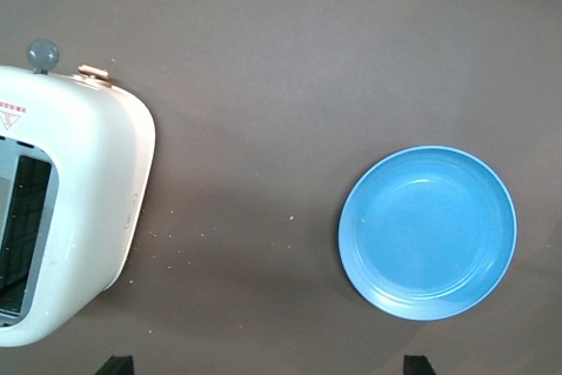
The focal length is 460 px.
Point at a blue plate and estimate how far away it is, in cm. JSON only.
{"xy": [427, 222], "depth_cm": 52.4}
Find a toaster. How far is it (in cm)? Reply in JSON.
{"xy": [68, 140], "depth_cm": 34.2}
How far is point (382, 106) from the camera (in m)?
0.506
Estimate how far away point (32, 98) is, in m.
0.337
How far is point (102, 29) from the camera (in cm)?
48.3
